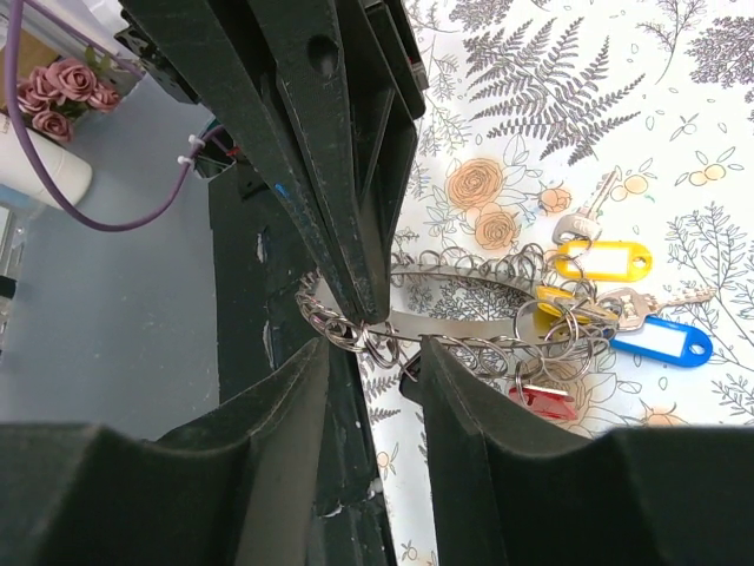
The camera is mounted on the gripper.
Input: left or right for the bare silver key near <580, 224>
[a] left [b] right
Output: b
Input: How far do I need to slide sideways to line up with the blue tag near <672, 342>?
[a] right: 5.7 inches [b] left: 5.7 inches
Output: a
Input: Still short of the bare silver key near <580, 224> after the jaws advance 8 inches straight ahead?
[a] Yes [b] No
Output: b
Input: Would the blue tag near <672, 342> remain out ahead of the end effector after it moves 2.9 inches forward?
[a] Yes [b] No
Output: b
